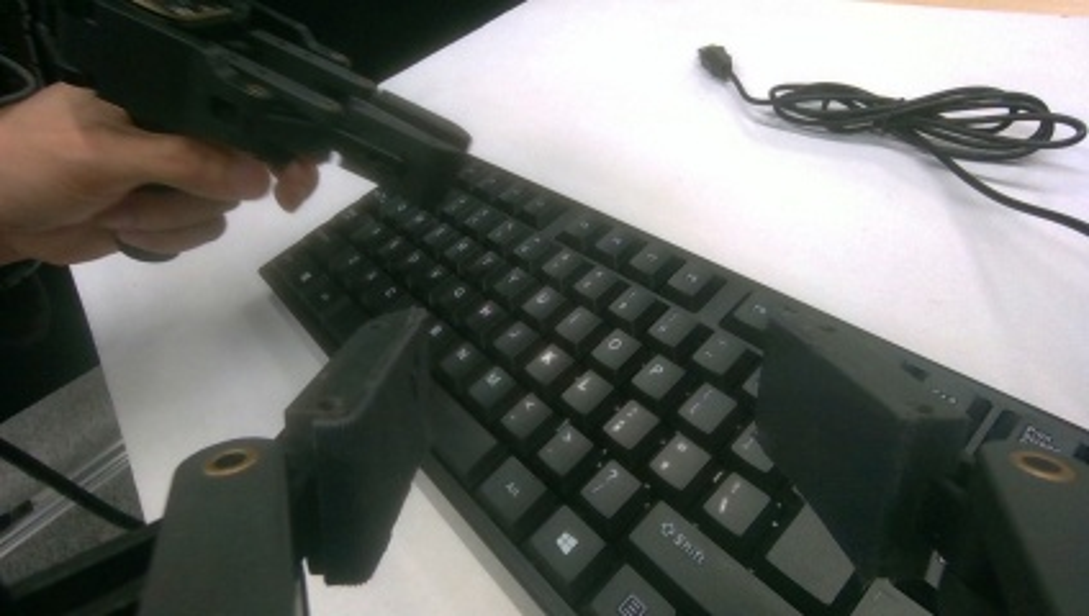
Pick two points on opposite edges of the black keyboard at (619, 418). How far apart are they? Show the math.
Real span ~ 12.5 cm
Opposite edges: (480, 536), (773, 290)
Span in the image = sqrt((773 - 480)**2 + (536 - 290)**2) = 383 px
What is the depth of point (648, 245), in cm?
22.5
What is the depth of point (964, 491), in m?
0.063
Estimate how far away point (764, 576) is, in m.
0.138
